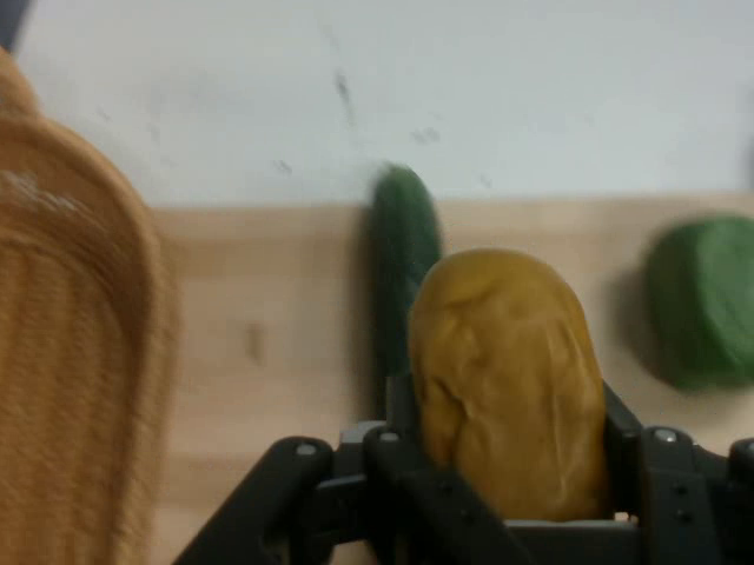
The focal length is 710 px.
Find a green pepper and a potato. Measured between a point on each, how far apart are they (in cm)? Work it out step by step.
Green pepper: pixel (703, 301), depth ≈ 29.8 cm
Potato: pixel (506, 381), depth ≈ 14.6 cm
Offset across the image ≈ 11.0 cm
Depth offset = 29.8 − 14.6 = 15.2 cm
Distance = √(offset across the image² + depth offset²) = √(11.0² + 15.2²) = 18.8 cm
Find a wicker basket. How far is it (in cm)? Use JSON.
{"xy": [70, 354], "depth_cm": 36.9}
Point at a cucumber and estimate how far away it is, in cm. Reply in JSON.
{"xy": [402, 271], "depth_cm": 34.0}
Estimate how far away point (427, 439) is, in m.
0.147
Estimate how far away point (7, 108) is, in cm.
31.8
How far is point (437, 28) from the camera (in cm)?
43.1
